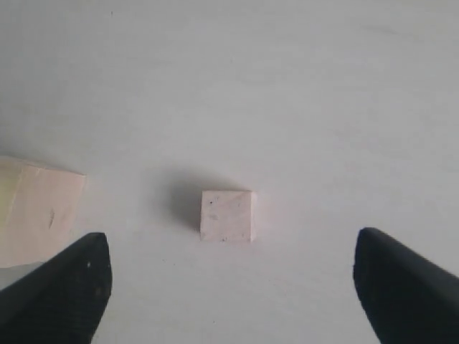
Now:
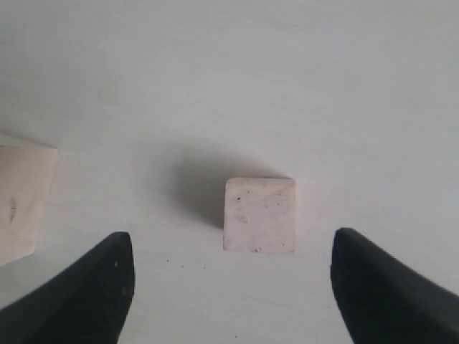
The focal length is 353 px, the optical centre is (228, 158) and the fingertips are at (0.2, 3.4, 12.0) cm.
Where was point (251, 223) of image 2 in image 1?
[220, 219]
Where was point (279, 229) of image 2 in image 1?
[239, 223]
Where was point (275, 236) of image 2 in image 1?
[237, 229]
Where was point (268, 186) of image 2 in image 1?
[232, 193]
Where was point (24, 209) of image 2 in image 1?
[59, 218]
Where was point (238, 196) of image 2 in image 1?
[211, 200]
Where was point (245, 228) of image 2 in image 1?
[216, 224]
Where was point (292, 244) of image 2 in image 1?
[249, 234]
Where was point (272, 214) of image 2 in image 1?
[235, 212]
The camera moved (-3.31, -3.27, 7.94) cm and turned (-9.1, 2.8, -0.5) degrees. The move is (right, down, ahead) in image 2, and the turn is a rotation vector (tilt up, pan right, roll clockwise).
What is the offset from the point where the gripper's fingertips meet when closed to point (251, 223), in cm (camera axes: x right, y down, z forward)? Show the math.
Match in image 1: (220, 219)
Lens distortion: small
Corrected for the turn = (220, 219) rotated by (9.1, -2.8, 0.5) degrees = (203, 162)
Shift in y = 162 - 223 = -61 px
Pixels from centre = 162 - 158 = 4 px
Depth = (focal length * move down - pixels from centre * move ahead) / shift = (353 * (-3.27) - 4 * 7.94) / (-61) = (-1154.31 - 31.76) / (-61) = -1186.07 / (-61) = 19.4 cm
Right of the camera = (x - centre x) * depth / focal length = (251 - 228) * 19.4 / 353 = 1.3 cm
Down from the camera = (y - centre y) * depth / focal length = (223 - 158) * 19.4 / 353 = 3.6 cm
From the fingertips = (right, down, depth) - fingertips = (1.3, 3.6, 19.4) - (0.2, 3.4, 12.0) = (1.1, 0.2, 7.4) cm
Is that point where the fingertips would close? no
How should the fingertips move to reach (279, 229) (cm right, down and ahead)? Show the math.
Match in image 1: (239, 223)
Lens distortion: small
Corrected for the turn = (239, 223) rotated by (9.1, -2.8, 0.5) degrees = (221, 166)
Shift in y = 166 - 229 = -63 px
Pixels from centre = 166 - 158 = 8 px
Depth = (focal length * move down - pixels from centre * move ahead) / shift = (353 * (-3.27) - 8 * 7.94) / (-63) = (-1154.31 - 63.52) / (-63) = -1217.83 / (-63) = 19.3 cm
Right of the camera = (x - centre x) * depth / focal length = (279 - 228) * 19.3 / 353 = 2.8 cm
Down from the camera = (y - centre y) * depth / focal length = (229 - 158) * 19.3 / 353 = 3.9 cm
From the fingertips = (right, down, depth) - fingertips = (2.8, 3.9, 19.3) - (0.2, 3.4, 12.0) = (2.6, 0.5, 7.3) cm
Is that point where the fingertips would close? no
